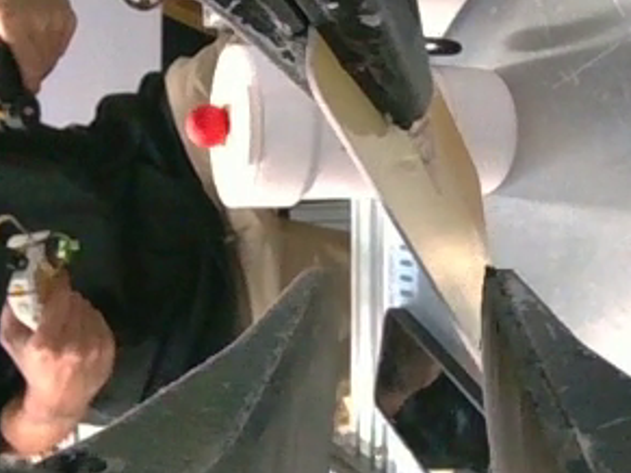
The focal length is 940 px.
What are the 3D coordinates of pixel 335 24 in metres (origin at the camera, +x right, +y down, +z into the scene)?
(0.003, -0.025, 0.111)

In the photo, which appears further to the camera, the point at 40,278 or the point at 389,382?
the point at 40,278

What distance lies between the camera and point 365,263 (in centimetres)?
73.7

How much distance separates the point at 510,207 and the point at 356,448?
0.299 m

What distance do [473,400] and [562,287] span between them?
0.106m

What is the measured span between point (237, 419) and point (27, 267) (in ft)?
2.736

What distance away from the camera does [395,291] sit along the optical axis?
2.261 feet

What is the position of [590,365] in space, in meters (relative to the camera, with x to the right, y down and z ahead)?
(0.030, 0.014, 0.098)

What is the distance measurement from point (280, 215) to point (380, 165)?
84.9cm

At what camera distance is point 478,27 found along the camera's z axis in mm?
566

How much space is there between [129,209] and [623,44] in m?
0.678

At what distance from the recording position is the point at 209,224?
1010mm

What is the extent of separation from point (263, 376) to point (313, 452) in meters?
0.013

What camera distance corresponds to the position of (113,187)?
3.367 ft

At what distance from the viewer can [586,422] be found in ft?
0.270

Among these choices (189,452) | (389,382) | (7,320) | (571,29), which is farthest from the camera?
(7,320)

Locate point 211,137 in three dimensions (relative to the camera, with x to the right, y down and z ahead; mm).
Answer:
(-54, -53, 506)

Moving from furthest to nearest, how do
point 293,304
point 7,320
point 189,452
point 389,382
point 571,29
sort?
1. point 7,320
2. point 389,382
3. point 571,29
4. point 293,304
5. point 189,452

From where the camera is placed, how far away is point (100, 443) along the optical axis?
0.257ft

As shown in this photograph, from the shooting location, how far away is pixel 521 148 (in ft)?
1.727

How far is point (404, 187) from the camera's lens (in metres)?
0.138

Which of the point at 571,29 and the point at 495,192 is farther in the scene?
the point at 495,192

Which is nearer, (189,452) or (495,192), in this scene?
(189,452)
